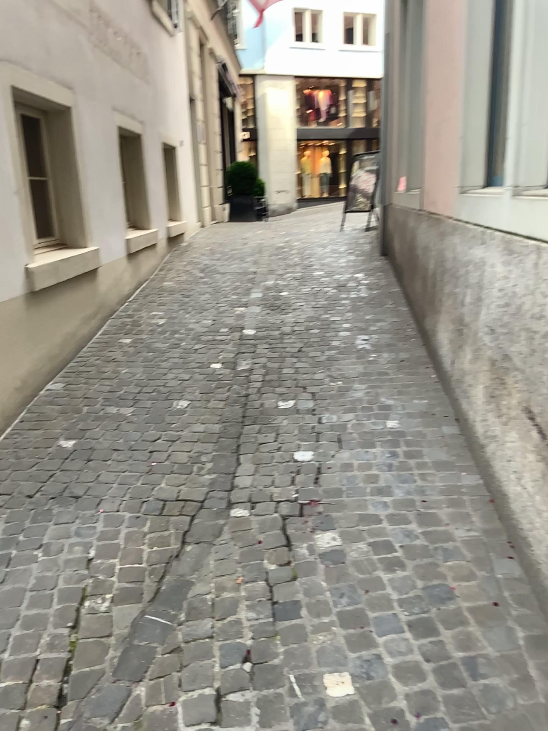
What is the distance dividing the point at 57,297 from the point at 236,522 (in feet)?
8.06

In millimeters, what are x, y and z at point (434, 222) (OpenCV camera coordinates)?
(1041, -871, 3926)

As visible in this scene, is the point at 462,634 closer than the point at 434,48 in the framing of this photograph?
Yes

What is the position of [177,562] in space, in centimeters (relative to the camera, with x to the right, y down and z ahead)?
(-37, 80, 236)

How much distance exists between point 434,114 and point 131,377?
265 centimetres

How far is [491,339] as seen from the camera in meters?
2.46

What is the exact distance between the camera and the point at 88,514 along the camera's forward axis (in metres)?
2.64

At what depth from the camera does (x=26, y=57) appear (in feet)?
13.4

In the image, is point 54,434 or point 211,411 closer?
point 54,434

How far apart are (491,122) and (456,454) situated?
1.76 metres

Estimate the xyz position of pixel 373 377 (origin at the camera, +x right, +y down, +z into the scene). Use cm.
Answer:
(66, 13, 393)

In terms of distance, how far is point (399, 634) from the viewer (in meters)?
1.90

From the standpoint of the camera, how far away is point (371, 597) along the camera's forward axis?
2.07 m

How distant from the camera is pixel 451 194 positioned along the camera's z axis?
3.63 meters

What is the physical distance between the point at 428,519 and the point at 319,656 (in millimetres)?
823

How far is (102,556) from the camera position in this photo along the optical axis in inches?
93.4

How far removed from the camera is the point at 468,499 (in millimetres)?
2566

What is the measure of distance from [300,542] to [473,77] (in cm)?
264

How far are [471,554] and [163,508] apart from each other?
131cm

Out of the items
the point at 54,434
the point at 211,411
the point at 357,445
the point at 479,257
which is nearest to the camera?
the point at 479,257

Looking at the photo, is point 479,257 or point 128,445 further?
point 128,445

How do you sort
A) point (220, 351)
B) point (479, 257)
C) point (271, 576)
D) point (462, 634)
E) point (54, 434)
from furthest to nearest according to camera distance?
point (220, 351) > point (54, 434) > point (479, 257) > point (271, 576) > point (462, 634)

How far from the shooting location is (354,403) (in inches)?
141
